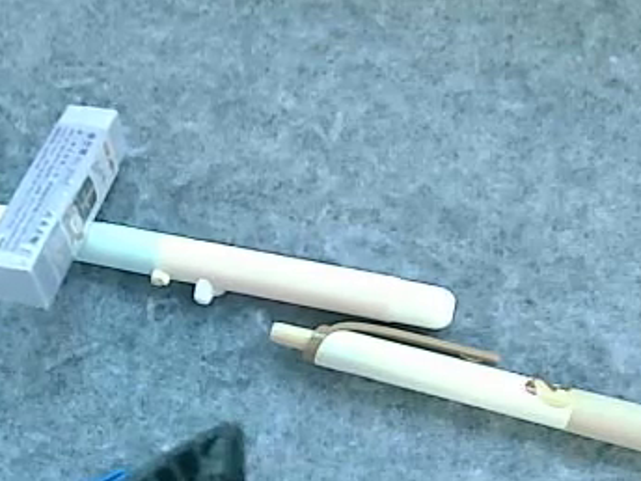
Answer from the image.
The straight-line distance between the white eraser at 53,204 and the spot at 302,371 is 0.076 m.
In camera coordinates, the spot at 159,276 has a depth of 0.221 m.
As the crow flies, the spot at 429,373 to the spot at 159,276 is 0.075 m.
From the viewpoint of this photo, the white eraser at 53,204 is 0.210 m away.
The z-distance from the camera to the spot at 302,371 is 0.218 m.
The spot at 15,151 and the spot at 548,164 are 0.153 m apart.
